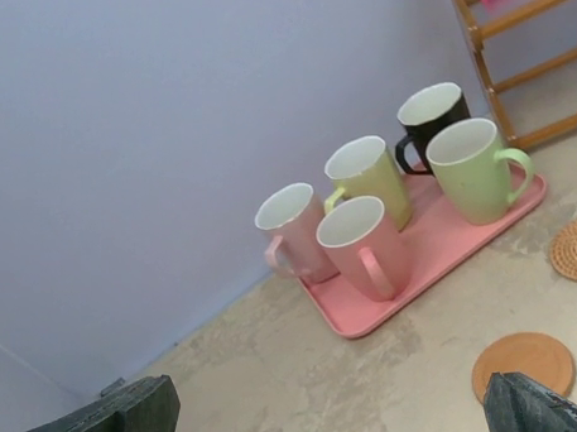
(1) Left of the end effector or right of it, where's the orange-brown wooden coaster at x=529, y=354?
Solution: Right
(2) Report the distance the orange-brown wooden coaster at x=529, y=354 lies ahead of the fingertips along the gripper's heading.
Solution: 214 millimeters
